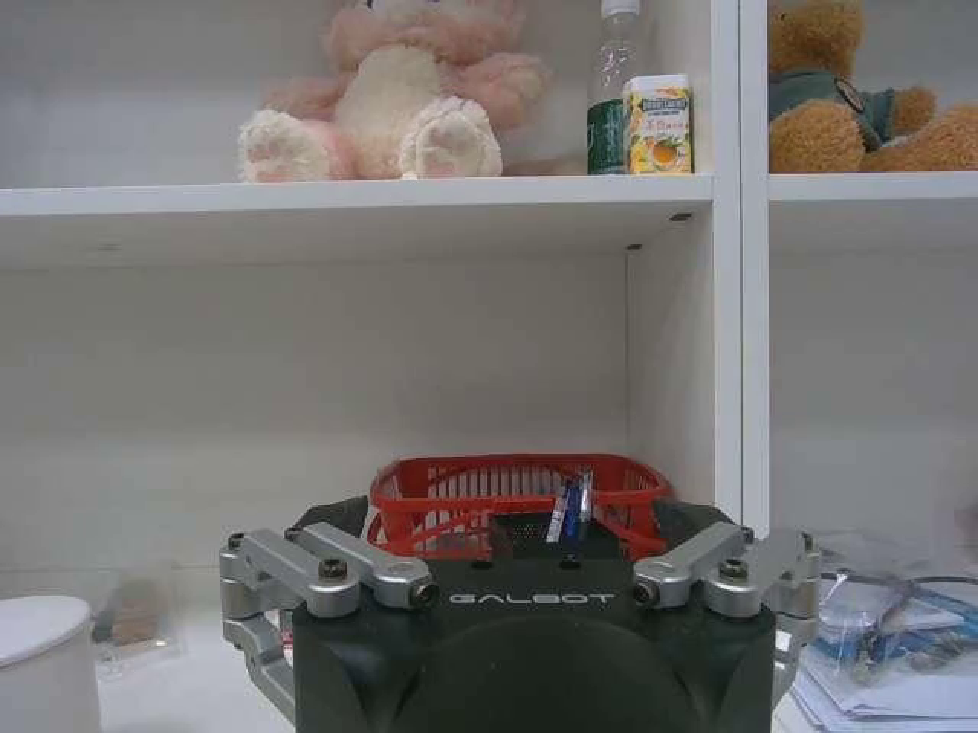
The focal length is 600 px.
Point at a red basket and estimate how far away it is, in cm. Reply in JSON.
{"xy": [436, 503], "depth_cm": 45.8}
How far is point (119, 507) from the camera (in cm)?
64.2
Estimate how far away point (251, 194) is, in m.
0.39
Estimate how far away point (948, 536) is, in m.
0.65
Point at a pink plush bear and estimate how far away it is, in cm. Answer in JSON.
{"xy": [439, 46], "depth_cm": 51.8}
